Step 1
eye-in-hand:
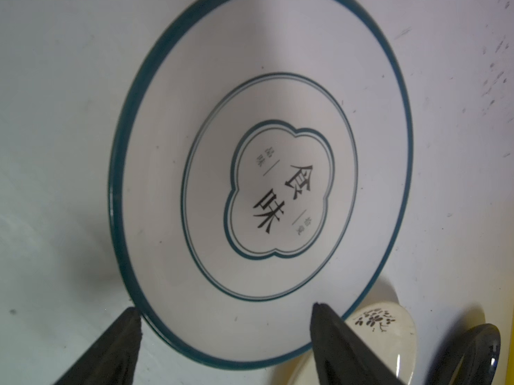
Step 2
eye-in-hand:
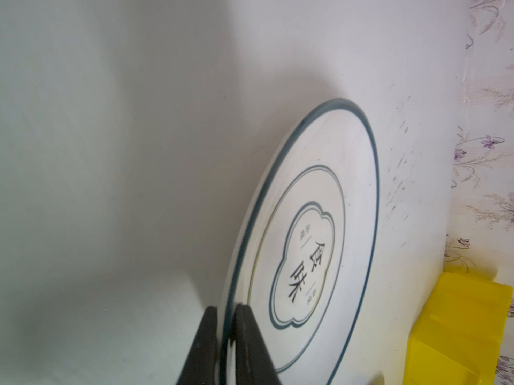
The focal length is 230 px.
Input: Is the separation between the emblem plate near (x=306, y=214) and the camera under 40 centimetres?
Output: yes
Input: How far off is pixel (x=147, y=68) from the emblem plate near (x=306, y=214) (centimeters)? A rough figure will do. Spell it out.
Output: twelve centimetres
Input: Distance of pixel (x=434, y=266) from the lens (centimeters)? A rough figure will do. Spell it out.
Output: fifty centimetres
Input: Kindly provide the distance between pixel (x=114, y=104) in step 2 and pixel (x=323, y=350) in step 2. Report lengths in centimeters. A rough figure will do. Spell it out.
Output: twenty-three centimetres
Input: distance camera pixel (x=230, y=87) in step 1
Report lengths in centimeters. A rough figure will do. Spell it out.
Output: eleven centimetres
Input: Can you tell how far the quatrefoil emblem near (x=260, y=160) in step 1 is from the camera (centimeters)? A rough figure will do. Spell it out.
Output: thirteen centimetres
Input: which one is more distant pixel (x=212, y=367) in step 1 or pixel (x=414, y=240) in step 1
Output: pixel (x=414, y=240) in step 1
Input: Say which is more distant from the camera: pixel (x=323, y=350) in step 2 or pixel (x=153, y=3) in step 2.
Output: pixel (x=323, y=350) in step 2
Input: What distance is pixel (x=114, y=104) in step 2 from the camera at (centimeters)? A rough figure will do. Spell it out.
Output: seven centimetres
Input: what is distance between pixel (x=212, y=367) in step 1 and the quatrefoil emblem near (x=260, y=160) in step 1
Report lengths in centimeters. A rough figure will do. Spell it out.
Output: eleven centimetres
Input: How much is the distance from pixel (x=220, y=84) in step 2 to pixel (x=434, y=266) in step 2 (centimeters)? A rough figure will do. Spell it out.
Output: fifty-six centimetres
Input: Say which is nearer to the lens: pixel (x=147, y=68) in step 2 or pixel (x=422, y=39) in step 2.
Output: pixel (x=147, y=68) in step 2
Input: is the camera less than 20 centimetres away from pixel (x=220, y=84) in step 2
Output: yes
